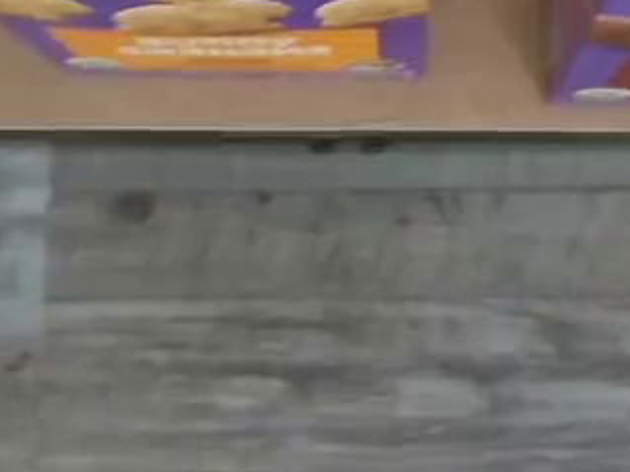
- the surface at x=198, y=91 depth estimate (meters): 0.459
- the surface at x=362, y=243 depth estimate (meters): 0.517
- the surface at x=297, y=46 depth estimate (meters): 0.393
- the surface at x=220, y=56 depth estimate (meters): 0.407
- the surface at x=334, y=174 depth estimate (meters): 0.520
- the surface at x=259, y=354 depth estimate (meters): 0.516
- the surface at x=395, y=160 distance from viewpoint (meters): 0.519
